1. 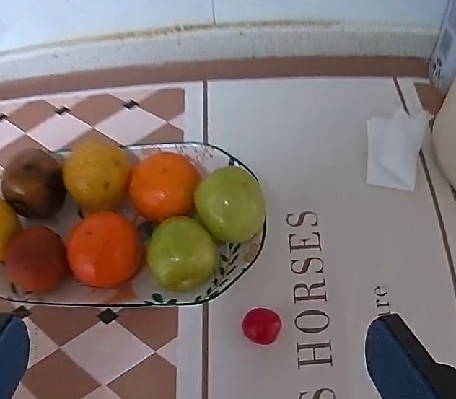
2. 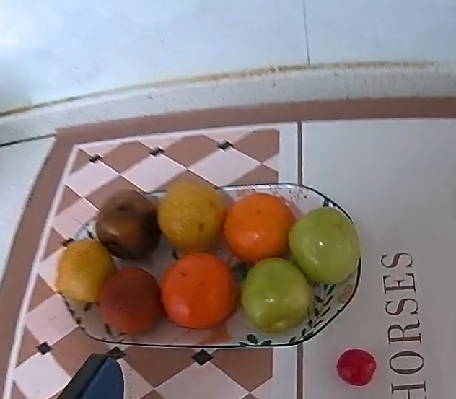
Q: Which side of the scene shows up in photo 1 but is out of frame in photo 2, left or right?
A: Right.
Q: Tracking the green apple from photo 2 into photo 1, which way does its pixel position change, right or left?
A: Left.
